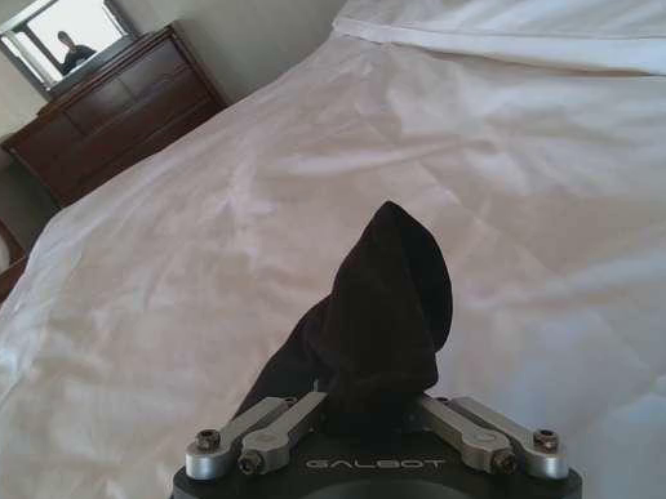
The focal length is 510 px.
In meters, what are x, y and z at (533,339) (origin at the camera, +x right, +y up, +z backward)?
(0.131, -0.059, -0.327)

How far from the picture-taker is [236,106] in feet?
4.913

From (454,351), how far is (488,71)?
455mm

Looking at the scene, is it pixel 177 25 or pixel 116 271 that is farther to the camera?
pixel 177 25

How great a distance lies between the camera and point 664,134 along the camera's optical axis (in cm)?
41.0

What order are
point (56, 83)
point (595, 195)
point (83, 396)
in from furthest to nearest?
point (56, 83), point (83, 396), point (595, 195)

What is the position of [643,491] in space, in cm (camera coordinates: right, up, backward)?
(15.0, -11.7, -23.6)

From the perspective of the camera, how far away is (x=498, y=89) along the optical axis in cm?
61.1

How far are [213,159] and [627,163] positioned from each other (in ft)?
2.851

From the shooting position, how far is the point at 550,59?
1.924 feet

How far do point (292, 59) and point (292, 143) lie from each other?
274.7 cm

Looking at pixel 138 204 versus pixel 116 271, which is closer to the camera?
pixel 116 271

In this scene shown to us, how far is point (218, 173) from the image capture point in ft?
3.282

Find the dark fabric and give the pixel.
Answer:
(380,308)

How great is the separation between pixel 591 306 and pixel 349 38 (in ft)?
4.090

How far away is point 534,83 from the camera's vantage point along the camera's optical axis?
57.0 centimetres

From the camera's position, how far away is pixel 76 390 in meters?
0.622

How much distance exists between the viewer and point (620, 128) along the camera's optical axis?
1.465ft
